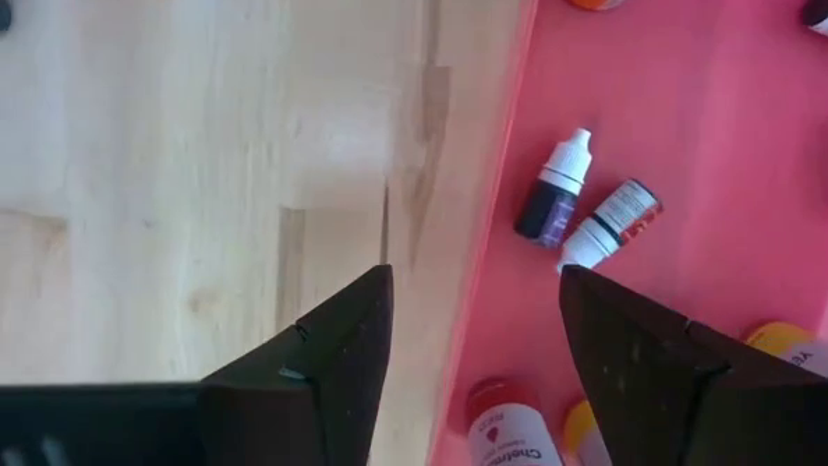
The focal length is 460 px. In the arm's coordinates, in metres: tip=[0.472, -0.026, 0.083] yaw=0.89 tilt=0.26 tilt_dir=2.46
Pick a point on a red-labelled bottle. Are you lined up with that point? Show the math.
Red-labelled bottle: pixel (509, 438)
Spot straight below the gripper: (469, 239)
Gap right in the picture ≈ 0.014 m
Gap up in the picture ≈ -0.068 m
Picture right, in the arm's axes = (cos(yaw), sin(yaw)) = (cos(0.89), sin(0.89)) = (0.629, 0.777)
Picture up, in the arm's axes = (-sin(yaw), cos(yaw)) = (-0.777, 0.629)
Move = gap right * picture right + gap up * picture up = 0.014 * (0.629, 0.777) + (-0.068) * (-0.777, 0.629) = (0.062, -0.032) m
Target = tip + move = (0.472, -0.026) + (0.062, -0.032) = (0.534, -0.058) m
Distance to move = sqrt(0.062^2 + (-0.032)^2) = 0.070 m
Lined up (within 0.02 m)? 0.070 >= 0.02, so no
